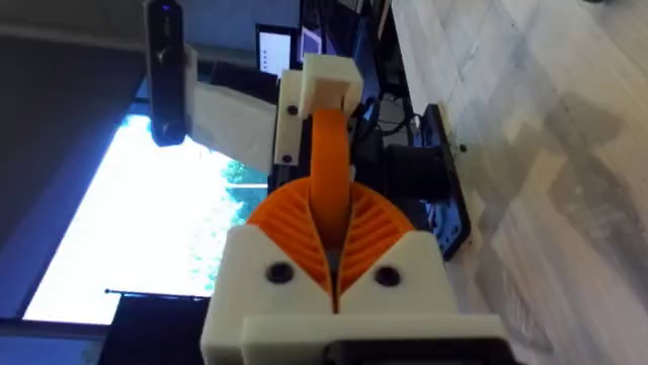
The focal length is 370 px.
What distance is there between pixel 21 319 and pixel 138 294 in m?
0.640

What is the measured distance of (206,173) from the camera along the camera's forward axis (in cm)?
311.7

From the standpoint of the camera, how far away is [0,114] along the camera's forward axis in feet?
9.521

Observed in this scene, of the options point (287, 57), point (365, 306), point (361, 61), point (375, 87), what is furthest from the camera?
point (287, 57)

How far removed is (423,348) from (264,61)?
2133mm

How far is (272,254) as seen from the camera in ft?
0.485

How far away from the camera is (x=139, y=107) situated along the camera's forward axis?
10.782 ft

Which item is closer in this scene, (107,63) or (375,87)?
(375,87)

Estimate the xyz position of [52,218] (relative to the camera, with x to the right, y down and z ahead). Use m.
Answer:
(-1.925, 0.289, 2.576)

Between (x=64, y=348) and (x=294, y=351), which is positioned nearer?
(x=294, y=351)

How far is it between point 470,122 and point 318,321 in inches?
13.08

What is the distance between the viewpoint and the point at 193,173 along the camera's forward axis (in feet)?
10.148

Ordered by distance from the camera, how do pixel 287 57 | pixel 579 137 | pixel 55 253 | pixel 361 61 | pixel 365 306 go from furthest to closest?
pixel 55 253
pixel 287 57
pixel 361 61
pixel 579 137
pixel 365 306

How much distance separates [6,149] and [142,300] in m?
1.708

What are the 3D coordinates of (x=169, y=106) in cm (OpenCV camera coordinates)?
(-13.8, -6.1, 32.1)

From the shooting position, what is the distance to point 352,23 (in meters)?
1.048

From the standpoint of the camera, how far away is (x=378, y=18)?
4.704 ft

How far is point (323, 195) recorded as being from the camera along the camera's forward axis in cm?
17.7

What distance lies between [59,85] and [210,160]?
1.434m

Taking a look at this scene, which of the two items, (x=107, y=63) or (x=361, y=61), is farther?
(x=107, y=63)

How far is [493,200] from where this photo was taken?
1.080ft

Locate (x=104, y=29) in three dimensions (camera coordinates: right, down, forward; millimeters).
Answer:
(-1981, -1303, 3273)

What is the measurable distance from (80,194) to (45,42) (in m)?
1.686
